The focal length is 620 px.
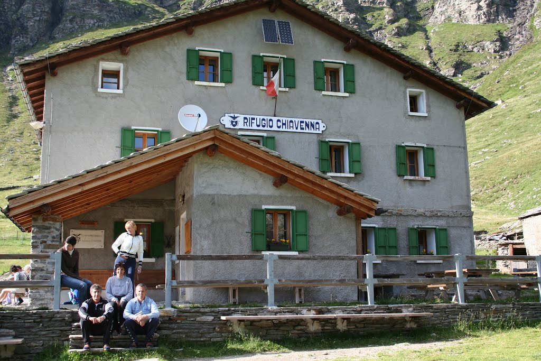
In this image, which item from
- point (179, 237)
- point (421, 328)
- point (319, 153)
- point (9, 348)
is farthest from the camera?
point (319, 153)

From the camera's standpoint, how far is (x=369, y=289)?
39.6 ft

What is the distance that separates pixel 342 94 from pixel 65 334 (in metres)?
12.2

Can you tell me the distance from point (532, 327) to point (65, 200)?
10096mm

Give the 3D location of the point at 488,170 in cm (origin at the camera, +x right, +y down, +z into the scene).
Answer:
(2038, -94, 5738)

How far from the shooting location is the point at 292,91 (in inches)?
749

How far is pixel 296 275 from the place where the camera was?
535 inches

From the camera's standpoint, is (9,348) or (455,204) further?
(455,204)

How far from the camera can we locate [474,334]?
39.7 feet

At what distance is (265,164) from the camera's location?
526 inches

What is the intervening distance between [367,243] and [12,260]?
19.9m

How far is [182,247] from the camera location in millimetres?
15273

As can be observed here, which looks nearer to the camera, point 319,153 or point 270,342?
point 270,342

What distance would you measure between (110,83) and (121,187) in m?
4.58

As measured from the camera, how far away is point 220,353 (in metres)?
10.3

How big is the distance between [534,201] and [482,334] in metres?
36.7

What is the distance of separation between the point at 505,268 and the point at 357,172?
37.0ft

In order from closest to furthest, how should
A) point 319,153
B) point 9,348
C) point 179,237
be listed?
point 9,348, point 179,237, point 319,153

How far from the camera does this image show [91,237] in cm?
1705

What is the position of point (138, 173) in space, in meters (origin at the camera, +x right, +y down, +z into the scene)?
(-2.86, -0.15, 13.29)

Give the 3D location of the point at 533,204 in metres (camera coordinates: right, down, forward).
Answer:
(19.21, 1.73, 44.88)

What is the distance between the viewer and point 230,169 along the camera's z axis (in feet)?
44.5

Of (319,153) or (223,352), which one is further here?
(319,153)
